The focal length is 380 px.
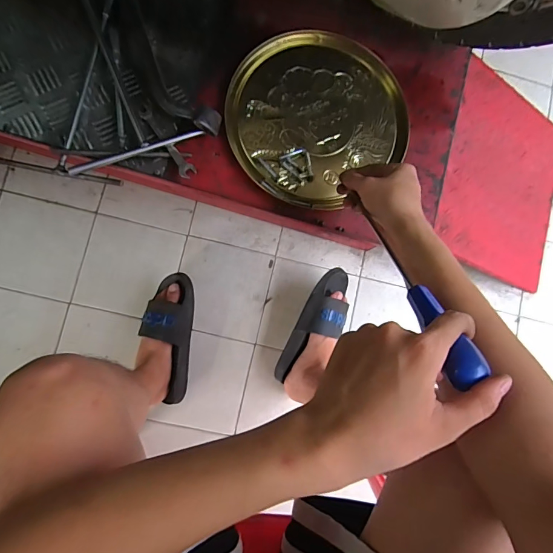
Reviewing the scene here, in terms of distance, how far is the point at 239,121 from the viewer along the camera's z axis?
1.766 feet

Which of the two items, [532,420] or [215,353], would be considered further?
[215,353]

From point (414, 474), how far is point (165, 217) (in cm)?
69.4

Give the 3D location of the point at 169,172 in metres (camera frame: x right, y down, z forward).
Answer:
(-0.148, -0.143, 0.523)

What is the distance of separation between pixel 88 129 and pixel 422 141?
0.48 m

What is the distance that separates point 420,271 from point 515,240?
25.75 inches

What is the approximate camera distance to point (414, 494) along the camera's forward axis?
33.7 cm

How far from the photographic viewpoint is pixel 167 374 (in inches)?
28.84

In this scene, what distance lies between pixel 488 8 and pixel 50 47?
1.773ft

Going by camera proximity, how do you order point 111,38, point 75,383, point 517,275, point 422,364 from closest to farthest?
point 422,364, point 75,383, point 111,38, point 517,275

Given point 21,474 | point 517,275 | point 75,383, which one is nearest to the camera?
point 21,474

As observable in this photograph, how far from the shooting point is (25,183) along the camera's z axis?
0.81 metres

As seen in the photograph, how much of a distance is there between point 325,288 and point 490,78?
0.59m

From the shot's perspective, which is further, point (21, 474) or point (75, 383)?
point (75, 383)

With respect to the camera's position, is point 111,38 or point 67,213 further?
point 67,213

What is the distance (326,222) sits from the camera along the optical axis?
538 millimetres

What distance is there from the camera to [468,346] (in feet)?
0.90

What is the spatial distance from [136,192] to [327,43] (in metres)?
0.50

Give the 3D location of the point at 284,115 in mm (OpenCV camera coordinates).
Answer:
(12, -232, 549)

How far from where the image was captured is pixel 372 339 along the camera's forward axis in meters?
0.26

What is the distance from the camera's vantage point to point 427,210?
566 mm

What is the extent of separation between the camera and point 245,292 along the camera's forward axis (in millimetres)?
845

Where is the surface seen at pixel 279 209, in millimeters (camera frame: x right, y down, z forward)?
(5, -93, 528)
